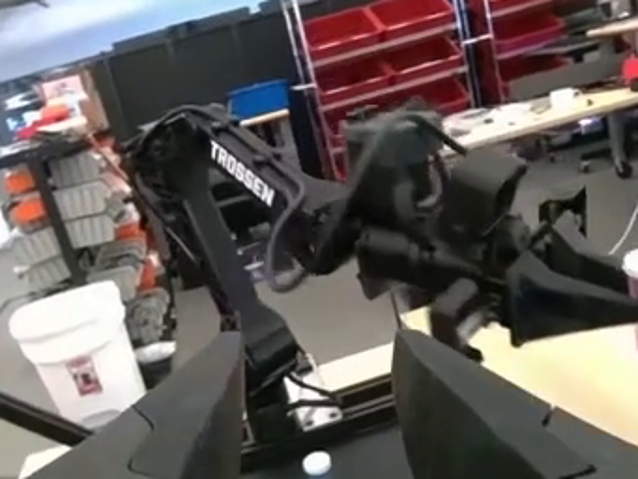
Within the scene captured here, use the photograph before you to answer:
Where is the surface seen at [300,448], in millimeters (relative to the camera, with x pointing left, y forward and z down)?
(24, 706, 245)

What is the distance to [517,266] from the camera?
38.5cm

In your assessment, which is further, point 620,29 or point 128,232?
point 620,29

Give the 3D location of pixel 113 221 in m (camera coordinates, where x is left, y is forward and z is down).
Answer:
(0.920, 2.614, -0.079)

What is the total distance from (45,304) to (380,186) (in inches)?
88.95

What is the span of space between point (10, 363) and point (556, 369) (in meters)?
3.491

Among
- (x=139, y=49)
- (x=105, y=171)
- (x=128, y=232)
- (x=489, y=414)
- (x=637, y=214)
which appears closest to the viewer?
(x=489, y=414)

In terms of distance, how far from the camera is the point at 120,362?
2.428 meters

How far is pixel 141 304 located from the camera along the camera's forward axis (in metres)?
3.135

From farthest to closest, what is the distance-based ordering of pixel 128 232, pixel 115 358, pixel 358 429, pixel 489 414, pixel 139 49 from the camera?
1. pixel 139 49
2. pixel 128 232
3. pixel 115 358
4. pixel 358 429
5. pixel 489 414

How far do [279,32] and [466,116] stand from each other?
1959 mm

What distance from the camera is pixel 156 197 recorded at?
25.65 inches

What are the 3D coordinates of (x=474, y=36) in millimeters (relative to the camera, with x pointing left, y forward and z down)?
(-1125, 4602, -1495)

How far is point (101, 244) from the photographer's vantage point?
2881 mm

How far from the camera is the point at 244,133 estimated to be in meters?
0.596

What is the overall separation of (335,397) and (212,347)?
68.7cm

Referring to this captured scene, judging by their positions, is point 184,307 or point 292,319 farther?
point 184,307

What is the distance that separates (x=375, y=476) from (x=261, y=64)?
4.121 metres

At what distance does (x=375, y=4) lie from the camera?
4435 millimetres

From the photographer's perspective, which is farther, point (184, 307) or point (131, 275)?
point (184, 307)

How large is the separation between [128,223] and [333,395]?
7.715 feet

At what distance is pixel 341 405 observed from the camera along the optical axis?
747 millimetres

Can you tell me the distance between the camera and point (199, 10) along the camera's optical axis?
497.4cm
